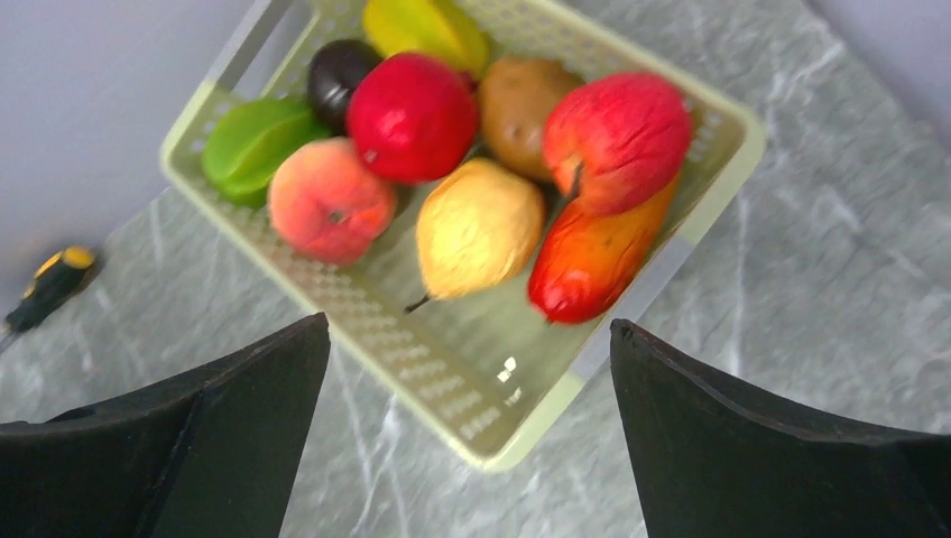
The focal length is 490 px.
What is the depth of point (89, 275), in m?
0.428
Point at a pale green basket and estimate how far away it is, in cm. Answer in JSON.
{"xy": [490, 370], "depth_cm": 31.7}
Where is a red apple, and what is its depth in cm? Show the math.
Pixel: (619, 129)
Edges: (553, 173), (684, 108)
Size in the image = sqrt((684 - 553)**2 + (173 - 108)**2) = 146 px
Physical size ~ 6.6 cm
Distance = focal length * physical size / size in the image = 490 * 6.6 / 146 = 22.2 cm
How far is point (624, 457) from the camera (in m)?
0.292
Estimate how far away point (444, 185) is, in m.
0.277
